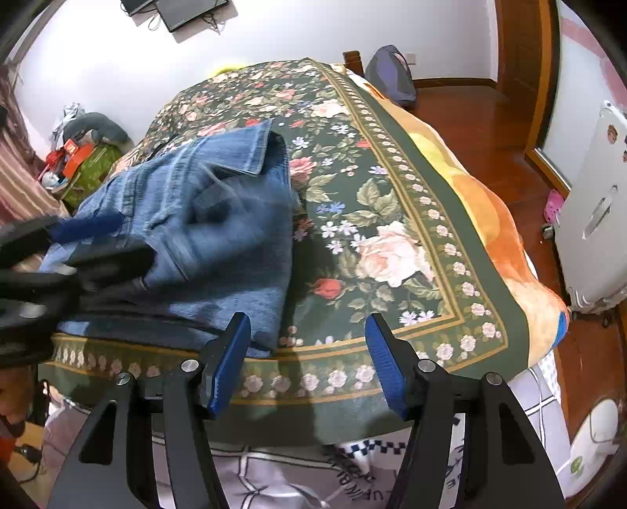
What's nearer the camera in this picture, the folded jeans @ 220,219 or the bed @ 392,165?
The folded jeans is nearer.
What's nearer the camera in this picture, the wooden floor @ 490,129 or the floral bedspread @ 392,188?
The floral bedspread is nearer.
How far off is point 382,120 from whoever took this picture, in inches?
Its depth is about 11.8 inches.
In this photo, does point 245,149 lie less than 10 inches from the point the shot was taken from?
Yes
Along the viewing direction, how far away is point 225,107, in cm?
54.6 centimeters.
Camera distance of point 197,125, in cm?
It's about 42.4 centimeters away.
